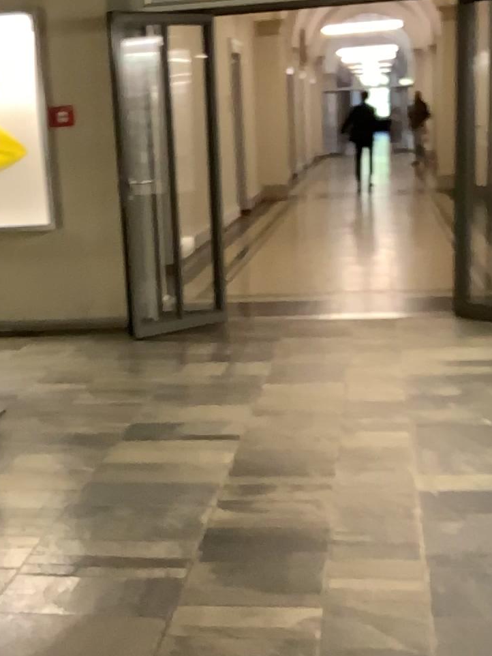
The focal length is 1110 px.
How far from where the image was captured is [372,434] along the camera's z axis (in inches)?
196

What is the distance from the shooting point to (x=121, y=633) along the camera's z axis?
3.14 metres

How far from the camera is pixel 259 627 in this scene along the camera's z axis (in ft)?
10.3

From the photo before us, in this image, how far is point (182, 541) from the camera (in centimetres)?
382

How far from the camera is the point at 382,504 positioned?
4.11 m
